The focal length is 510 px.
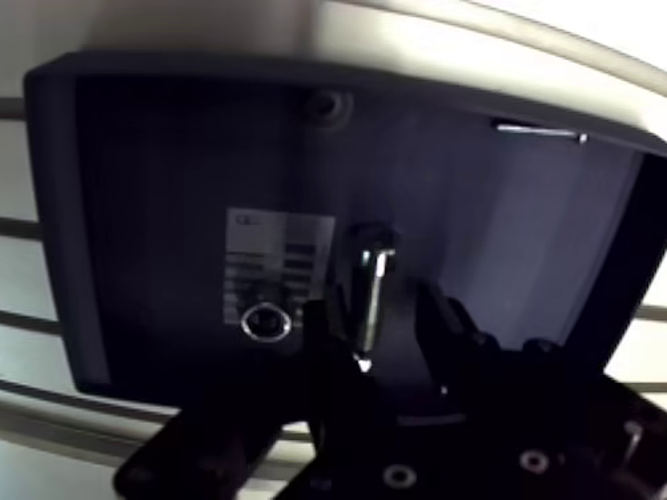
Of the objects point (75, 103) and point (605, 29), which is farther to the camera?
point (605, 29)

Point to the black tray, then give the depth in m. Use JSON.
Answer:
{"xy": [156, 200], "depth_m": 0.164}

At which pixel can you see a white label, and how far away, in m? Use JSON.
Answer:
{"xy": [274, 259], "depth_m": 0.178}

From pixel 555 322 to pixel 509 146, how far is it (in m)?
0.083

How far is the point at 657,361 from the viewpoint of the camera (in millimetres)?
230

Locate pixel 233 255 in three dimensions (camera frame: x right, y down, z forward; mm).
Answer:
(-35, 2, 176)

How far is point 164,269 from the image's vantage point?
0.178m

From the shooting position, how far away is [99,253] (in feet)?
0.502

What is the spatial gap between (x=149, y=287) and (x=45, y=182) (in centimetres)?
6.3

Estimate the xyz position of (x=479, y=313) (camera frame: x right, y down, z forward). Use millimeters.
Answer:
(58, 25, 196)

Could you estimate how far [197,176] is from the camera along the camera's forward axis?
0.161 meters

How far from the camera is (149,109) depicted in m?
0.148

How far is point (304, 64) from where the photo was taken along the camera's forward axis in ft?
0.476

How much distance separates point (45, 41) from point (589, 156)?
189 mm

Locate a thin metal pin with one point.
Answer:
[539,130]

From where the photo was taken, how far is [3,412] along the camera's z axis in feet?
0.757

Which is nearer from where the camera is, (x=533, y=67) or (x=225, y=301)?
(x=533, y=67)

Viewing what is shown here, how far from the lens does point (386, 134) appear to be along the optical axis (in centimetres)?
15.7
